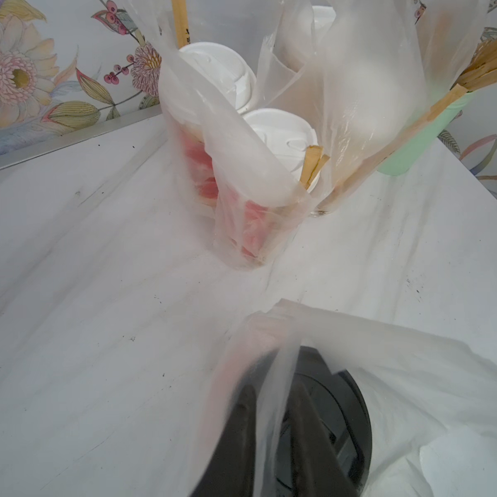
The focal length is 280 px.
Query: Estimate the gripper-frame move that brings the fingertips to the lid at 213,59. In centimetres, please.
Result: 5.4 to the left, 11.2 up, 22.8 forward
